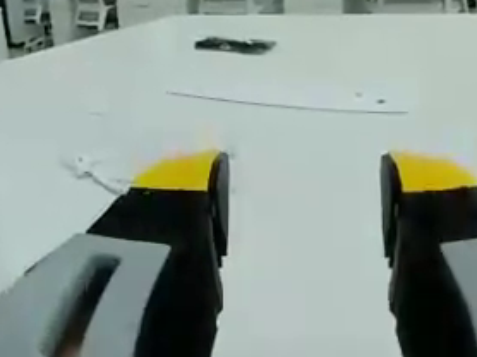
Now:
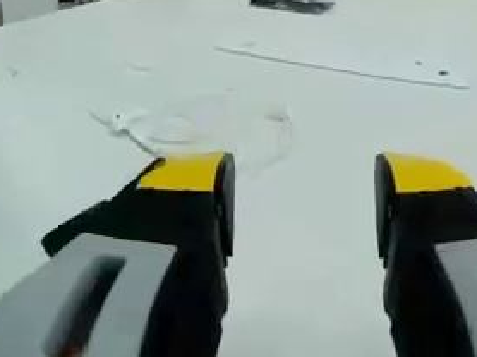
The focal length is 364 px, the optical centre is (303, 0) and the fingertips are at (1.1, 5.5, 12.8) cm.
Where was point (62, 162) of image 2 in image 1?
[32, 205]
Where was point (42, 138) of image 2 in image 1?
[10, 183]
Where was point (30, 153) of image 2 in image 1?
[0, 198]
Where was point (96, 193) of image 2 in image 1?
[69, 229]
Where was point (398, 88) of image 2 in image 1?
[342, 119]
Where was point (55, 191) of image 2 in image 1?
[23, 235]
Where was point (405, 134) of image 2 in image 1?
[351, 160]
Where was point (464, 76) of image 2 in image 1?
[404, 102]
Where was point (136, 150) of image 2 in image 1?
[100, 189]
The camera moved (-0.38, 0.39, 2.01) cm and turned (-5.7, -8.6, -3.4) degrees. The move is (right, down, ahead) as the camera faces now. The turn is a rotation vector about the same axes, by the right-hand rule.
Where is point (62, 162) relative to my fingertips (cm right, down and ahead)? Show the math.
Match in image 1: (32, 205)
Lens distortion: too large to triangulate
Estimated depth ≈ 19.0 cm
Right of the camera ≈ -16.5 cm
Down from the camera ≈ 11.1 cm
From the fingertips = (right, down, depth) - fingertips = (-16.5, 11.1, 19.0) - (1.1, 5.5, 12.8) = (-17.6, 5.6, 6.2) cm
Would closing now pinch that exact spot? no
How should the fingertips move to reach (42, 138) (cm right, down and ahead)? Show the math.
Match in image 1: (10, 183)
Lens distortion: too large to triangulate
Estimated depth ≈ 21.1 cm
Right of the camera ≈ -20.2 cm
Down from the camera ≈ 10.6 cm
From the fingertips = (right, down, depth) - fingertips = (-20.2, 10.6, 21.1) - (1.1, 5.5, 12.8) = (-21.3, 5.1, 8.3) cm
Would closing now pinch that exact spot? no
